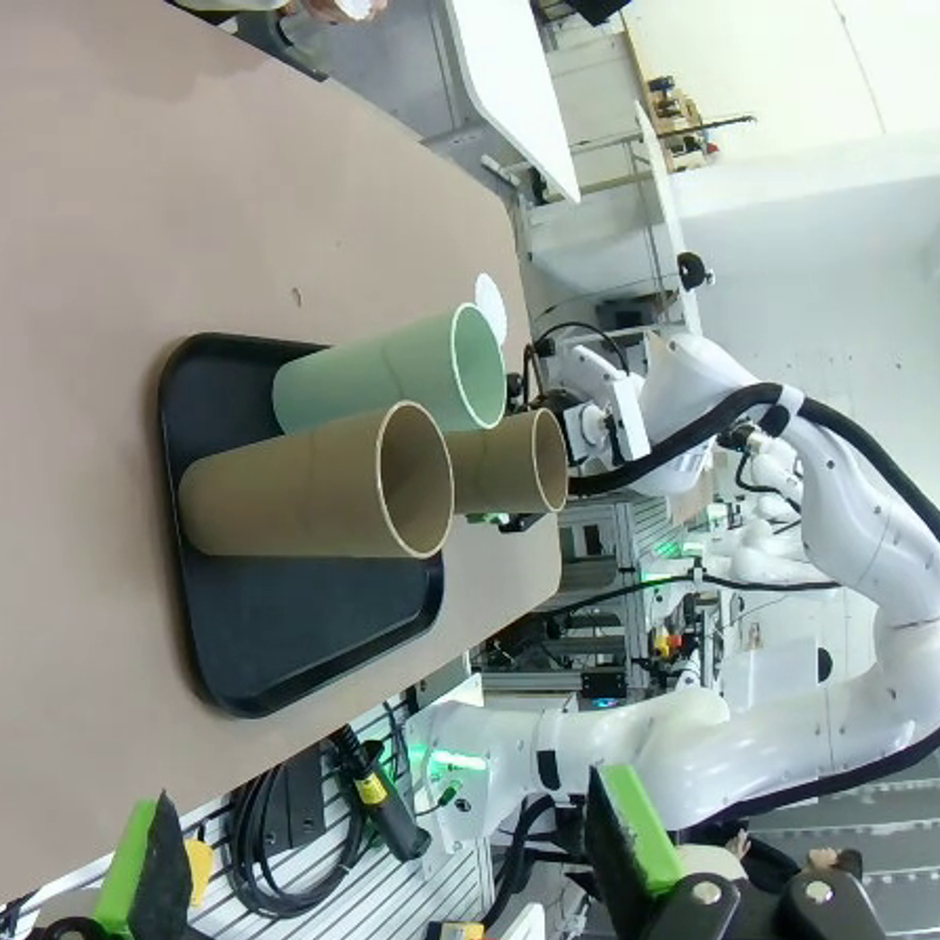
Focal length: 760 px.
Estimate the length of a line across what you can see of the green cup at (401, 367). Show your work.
Real size ≈ 16.6 cm
Edge pixels: (280, 369), (503, 366)
Apparent size = √((503 − 280)² + (369 − 366)²) = 223 px
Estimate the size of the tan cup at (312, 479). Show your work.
Real size ≈ 16.9 cm
Edge pixels: (181, 479), (451, 479)
Apparent size = 451 − 181 = 270 px
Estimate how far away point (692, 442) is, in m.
0.671
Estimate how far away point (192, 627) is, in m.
0.463
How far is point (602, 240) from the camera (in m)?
3.765
